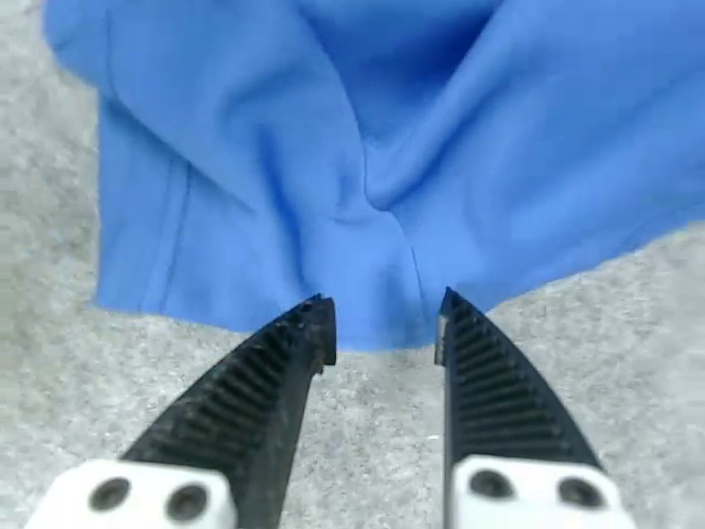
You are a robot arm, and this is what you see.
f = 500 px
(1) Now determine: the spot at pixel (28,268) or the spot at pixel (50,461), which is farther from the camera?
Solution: the spot at pixel (50,461)
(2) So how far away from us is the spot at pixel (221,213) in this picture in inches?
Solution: 5.9 in
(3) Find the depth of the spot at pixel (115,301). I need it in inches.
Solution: 6.4 in
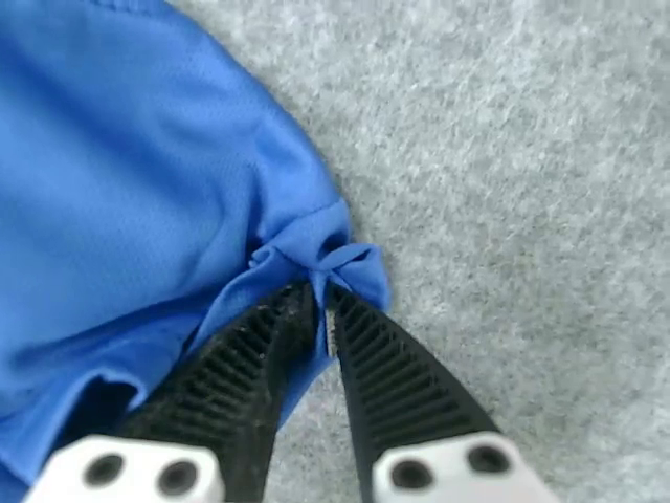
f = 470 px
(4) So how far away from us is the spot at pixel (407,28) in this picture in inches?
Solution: 4.4 in
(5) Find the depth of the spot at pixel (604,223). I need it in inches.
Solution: 5.1 in
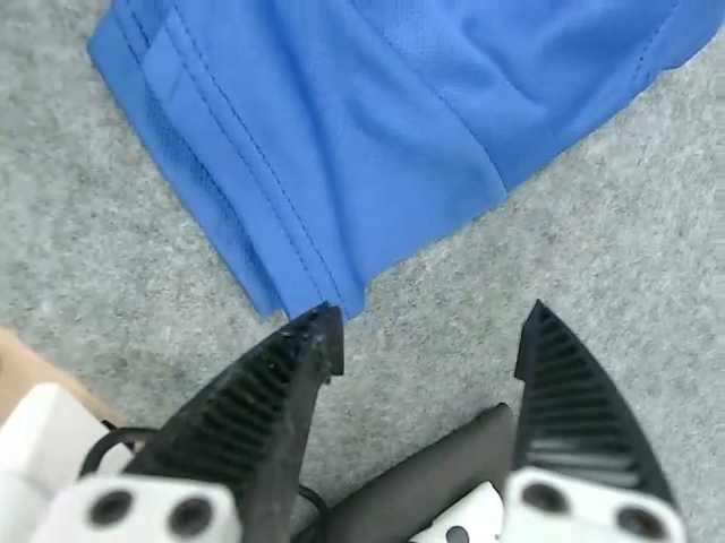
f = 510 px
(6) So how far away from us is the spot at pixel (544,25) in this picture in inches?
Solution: 7.3 in
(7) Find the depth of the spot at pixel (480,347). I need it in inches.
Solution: 8.9 in
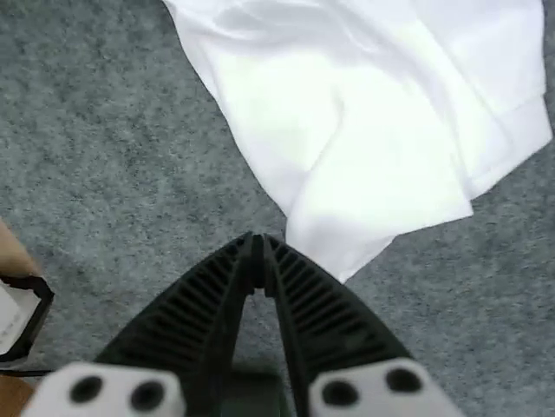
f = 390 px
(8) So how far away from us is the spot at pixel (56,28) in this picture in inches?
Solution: 6.5 in
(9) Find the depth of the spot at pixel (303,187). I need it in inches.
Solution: 7.1 in
